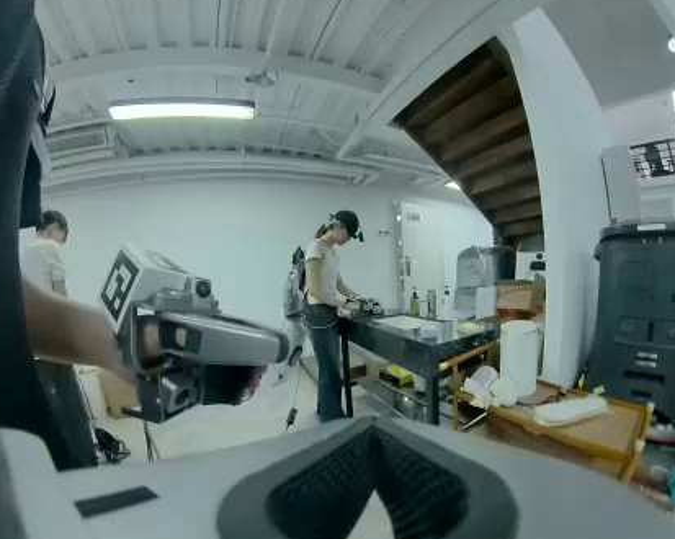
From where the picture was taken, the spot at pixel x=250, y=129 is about two hundred seventy-four centimetres away.
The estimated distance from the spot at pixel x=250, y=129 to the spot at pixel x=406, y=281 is two hundred ninety-seven centimetres.
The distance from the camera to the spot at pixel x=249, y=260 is three hundred twelve centimetres.
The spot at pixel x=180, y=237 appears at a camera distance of two hundred eighty-nine centimetres.
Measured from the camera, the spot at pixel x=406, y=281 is three hundred seventy-eight centimetres away.
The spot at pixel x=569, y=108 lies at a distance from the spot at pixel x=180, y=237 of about three hundred ninety-four centimetres.
